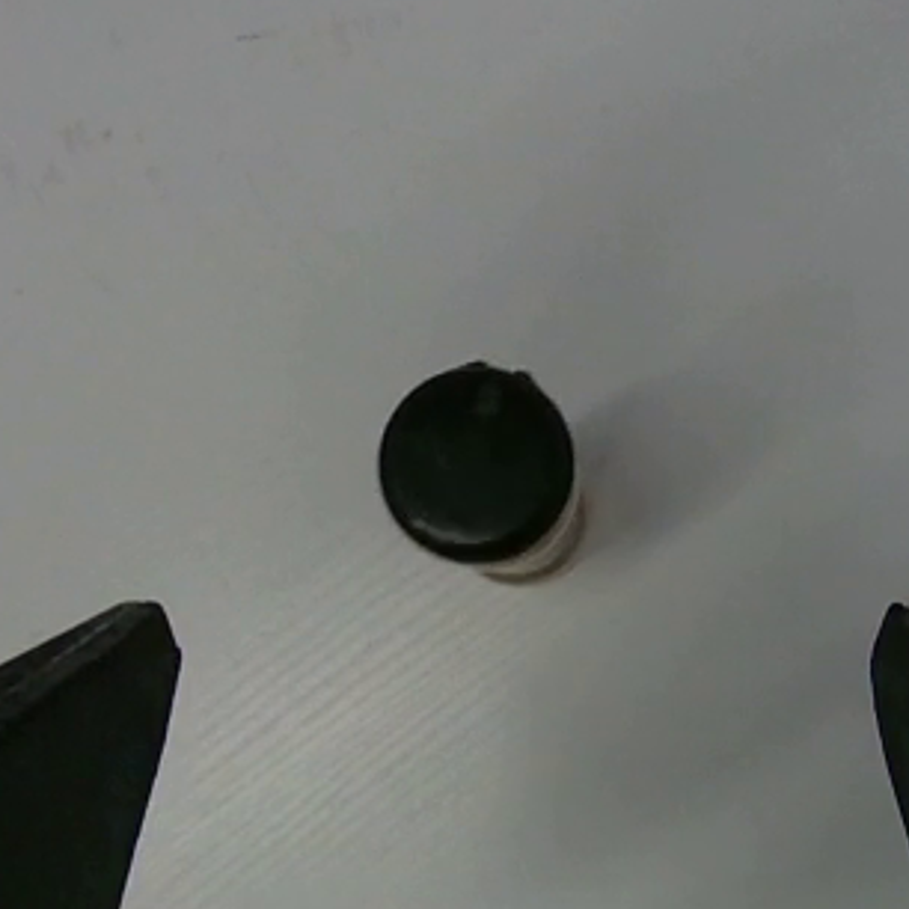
Q1. the depth at the black-capped spice jar at [482, 470], in meters? Return JSON.
A1. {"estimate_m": 0.239}

Q2. Before the grasp: does the black-capped spice jar at [482, 470] fit within a 0.03 metres grip aperture? Return JSON.
A2. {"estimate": false}

Q3. The black-capped spice jar at [482, 470] and the table at [22, 54]: distance, in meters? Return JSON.
A3. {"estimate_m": 0.250}

Q4. Could you estimate how far the table at [22, 54] is from the camera, in meters? Return JSON.
A4. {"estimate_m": 0.381}

